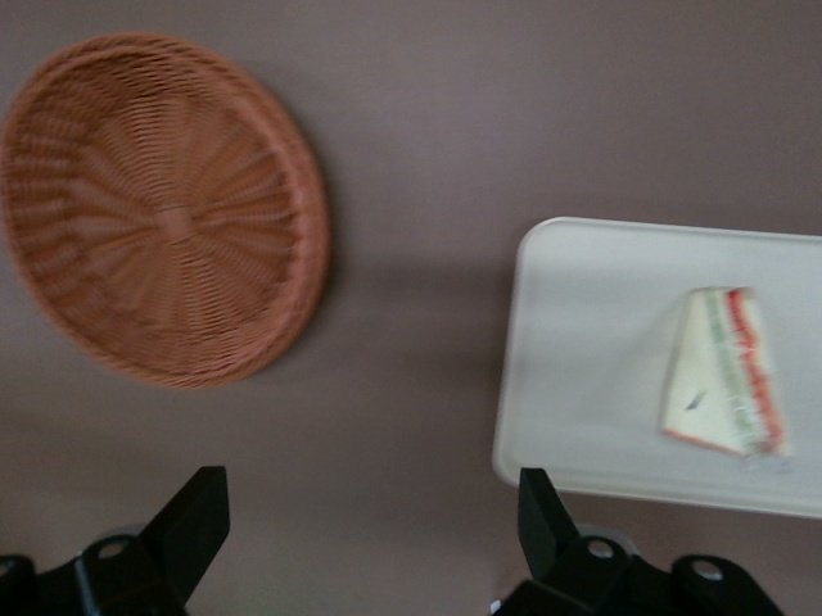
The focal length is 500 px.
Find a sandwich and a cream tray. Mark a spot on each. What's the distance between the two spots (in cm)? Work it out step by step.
Sandwich: pixel (722, 372), depth ≈ 43.2 cm
Cream tray: pixel (578, 359), depth ≈ 46.5 cm
Offset across the image ≈ 11.6 cm
Depth offset = 46.5 - 43.2 = 3.3 cm
Straight-line distance = √(offset across the image² + depth offset²) = √(11.6² + 3.3²) = 12.1 cm
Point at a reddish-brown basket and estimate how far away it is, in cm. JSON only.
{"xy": [161, 213], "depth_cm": 45.4}
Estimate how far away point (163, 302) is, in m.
0.48
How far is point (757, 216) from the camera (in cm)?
42.0
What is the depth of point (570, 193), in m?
0.43
